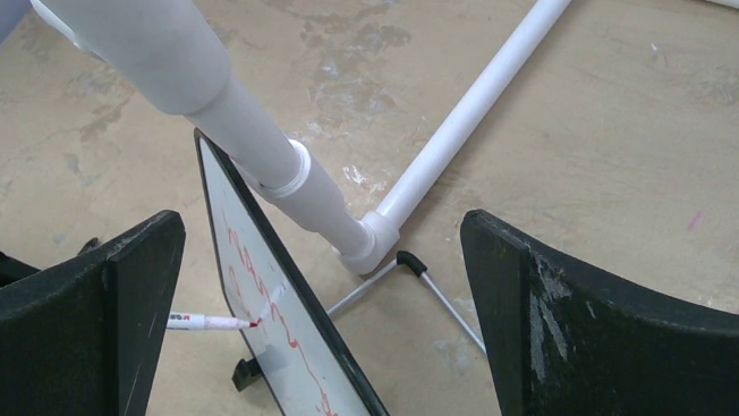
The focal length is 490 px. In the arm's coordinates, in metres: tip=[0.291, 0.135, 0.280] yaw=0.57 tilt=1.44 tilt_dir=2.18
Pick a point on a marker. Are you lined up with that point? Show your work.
Marker: at (196, 322)
Going straight down, the gripper lands at: (431, 405)
Gap right in the picture ~ -0.123 m
Gap up in the picture ~ 0.034 m
Picture right, in the arm's axes = (cos(yaw), sin(yaw)) = (cos(0.57), sin(0.57)) = (0.842, 0.540)
Picture up, in the arm's axes = (-sin(yaw), cos(yaw)) = (-0.540, 0.842)
Move = gap right * picture right + gap up * picture up = -0.123 * (0.842, 0.540) + 0.034 * (-0.540, 0.842) = (-0.122, -0.038) m
Goal = tip + move = (0.291, 0.135) + (-0.122, -0.038) = (0.169, 0.097) m
Length of the move = sqrt((-0.122)**2 + (-0.038)**2) = 0.128 m
Lined up (within 0.02 m)? 0.128 >= 0.02, so no
